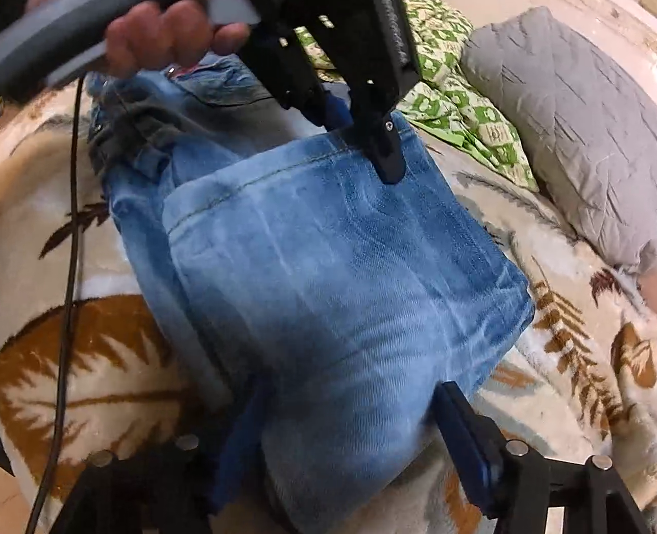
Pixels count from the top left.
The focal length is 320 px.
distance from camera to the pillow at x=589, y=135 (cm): 32.0
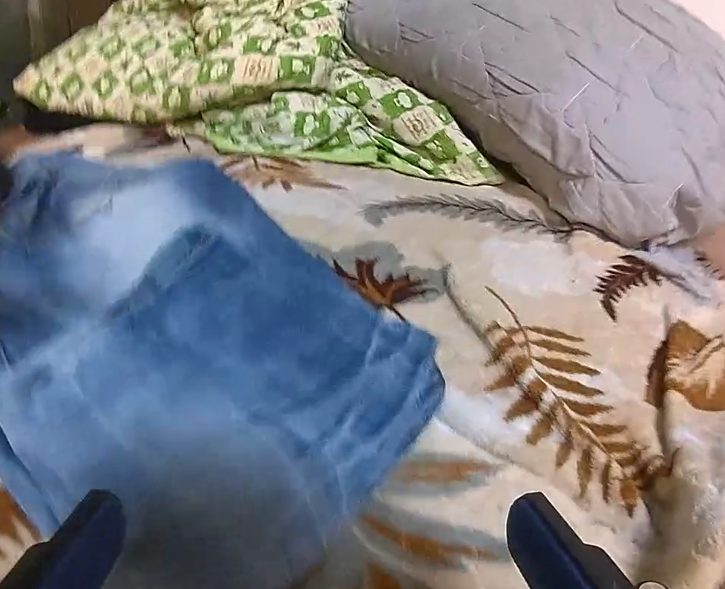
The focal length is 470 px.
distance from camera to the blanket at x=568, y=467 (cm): 22.3
